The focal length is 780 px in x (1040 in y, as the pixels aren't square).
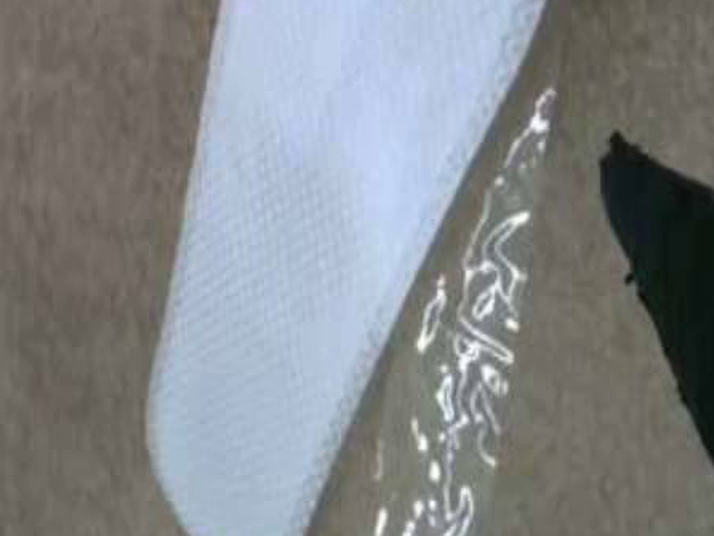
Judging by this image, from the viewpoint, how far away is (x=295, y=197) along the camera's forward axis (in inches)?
10.73

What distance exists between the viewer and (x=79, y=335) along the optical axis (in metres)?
0.344

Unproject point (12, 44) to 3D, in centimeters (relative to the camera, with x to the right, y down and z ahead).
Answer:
(-16.6, -8.1, 35.0)

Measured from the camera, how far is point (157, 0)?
0.310m

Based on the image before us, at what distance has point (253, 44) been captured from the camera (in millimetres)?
272

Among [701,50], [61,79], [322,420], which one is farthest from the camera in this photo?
[61,79]

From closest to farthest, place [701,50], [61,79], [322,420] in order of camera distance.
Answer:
[701,50] → [322,420] → [61,79]

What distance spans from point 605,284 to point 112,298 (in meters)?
0.199

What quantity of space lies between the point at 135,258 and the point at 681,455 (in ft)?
0.680

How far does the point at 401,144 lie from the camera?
0.252m

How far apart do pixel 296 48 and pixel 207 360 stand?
0.099 metres

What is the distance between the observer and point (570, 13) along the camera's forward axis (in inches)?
9.63

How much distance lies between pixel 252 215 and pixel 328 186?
0.033 metres

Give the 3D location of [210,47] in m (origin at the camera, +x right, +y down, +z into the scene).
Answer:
(-0.058, -0.066, 0.301)

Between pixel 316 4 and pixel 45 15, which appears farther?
pixel 45 15

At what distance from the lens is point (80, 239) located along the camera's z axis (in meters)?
0.338

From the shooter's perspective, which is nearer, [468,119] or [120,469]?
[468,119]

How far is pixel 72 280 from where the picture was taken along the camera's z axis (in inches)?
13.49

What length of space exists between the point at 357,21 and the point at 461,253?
67 mm

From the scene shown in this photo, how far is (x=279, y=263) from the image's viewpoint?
279mm

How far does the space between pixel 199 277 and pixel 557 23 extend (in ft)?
0.473

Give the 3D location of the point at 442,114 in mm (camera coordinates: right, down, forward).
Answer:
(25, -36, 246)

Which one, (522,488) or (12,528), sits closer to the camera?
(522,488)
